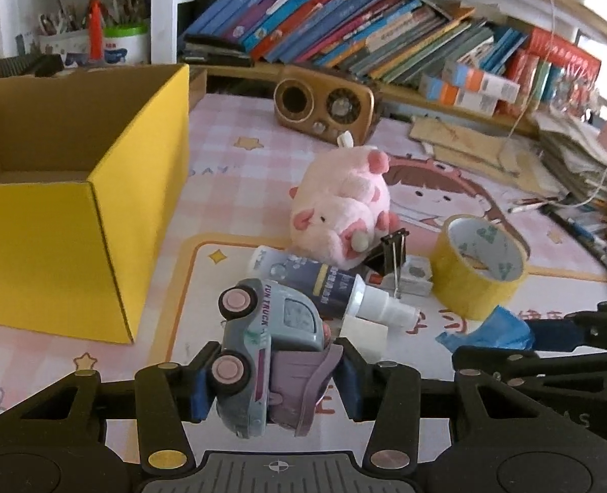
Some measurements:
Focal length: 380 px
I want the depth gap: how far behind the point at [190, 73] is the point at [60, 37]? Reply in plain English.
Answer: It's 8.0 cm farther away.
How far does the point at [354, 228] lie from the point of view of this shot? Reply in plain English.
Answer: 25.7 cm from the camera.
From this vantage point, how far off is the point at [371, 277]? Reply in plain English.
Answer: The point at [371, 277] sits about 27.4 cm away.
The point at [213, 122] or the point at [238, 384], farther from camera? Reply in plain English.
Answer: The point at [213, 122], it's more distant.
